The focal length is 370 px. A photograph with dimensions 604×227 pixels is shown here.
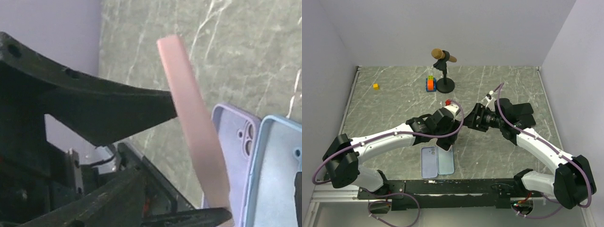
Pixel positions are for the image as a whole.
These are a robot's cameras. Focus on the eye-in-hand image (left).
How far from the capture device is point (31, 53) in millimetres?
210

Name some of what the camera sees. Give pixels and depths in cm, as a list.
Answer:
- blue case [285, 201]: 31.1 cm
- purple case [231, 142]: 38.0 cm

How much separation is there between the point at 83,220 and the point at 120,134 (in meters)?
0.161

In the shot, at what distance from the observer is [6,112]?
7.71 inches

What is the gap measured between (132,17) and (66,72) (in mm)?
401

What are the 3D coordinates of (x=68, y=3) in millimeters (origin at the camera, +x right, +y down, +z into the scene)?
(-145, -201, 731)

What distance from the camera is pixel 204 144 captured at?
0.156 m

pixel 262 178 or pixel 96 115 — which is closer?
pixel 96 115

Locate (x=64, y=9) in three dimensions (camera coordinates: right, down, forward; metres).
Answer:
(-0.153, -0.189, 0.733)

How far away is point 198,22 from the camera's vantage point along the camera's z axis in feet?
1.413

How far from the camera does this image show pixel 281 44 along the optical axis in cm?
31.0

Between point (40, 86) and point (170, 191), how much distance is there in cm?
34.3

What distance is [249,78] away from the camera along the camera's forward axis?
1.158ft

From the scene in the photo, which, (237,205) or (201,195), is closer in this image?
(237,205)

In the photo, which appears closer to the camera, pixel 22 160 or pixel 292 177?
pixel 22 160

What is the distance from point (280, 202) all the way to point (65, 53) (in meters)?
0.559

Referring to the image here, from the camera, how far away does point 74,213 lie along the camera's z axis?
103 millimetres

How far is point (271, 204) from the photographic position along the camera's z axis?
0.329 meters
